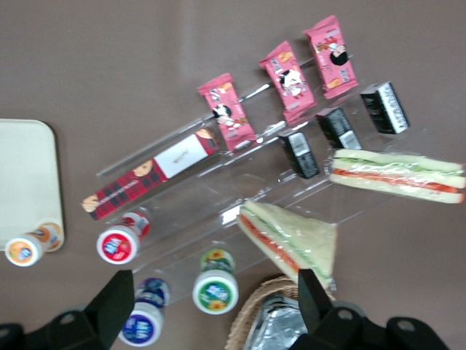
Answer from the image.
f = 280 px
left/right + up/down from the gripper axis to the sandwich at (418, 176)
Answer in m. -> 0.224 m to the right, 0.029 m up
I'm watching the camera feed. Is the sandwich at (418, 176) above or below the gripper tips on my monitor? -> above
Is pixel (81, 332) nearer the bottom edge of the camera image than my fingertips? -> yes
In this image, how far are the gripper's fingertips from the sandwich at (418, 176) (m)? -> 0.289 m
